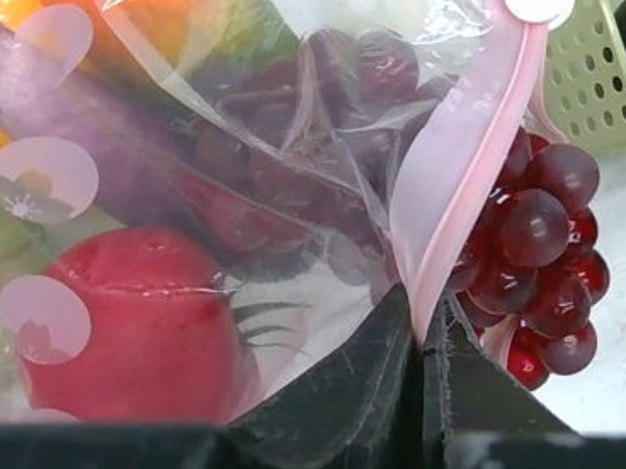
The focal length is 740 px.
Find the real distance, not the image one, between the spot at [176, 89] and the spot at [332, 372].
4.5 inches.

If you measured from the camera, how much farther would the spot at [176, 89] be than the spot at [538, 423]?
4.4 inches.

What depth would a depth sensor at the camera report for the spot at [373, 325]?
4.7 inches.

Who is nearer to the camera, the spot at [402, 335] or the spot at [334, 388]?
The spot at [334, 388].

Along the viewing direction, how far away is the spot at [332, 372]?
3.8 inches.

